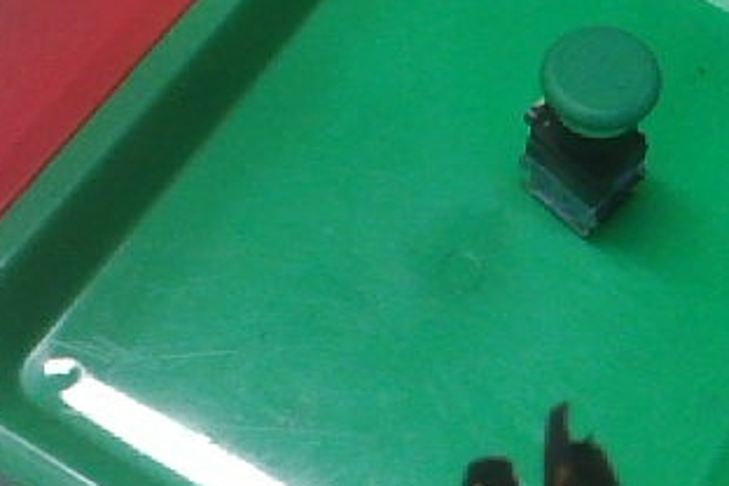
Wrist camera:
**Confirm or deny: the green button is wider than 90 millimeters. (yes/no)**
No.

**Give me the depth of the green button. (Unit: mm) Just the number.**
355

